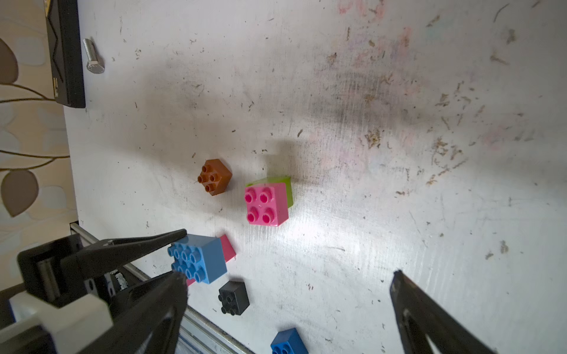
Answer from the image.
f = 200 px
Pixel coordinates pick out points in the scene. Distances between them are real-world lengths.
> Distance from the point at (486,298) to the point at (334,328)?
about 13.9 centimetres
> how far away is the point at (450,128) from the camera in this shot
about 15.0 centimetres
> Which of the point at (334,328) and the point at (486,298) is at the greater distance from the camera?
the point at (334,328)
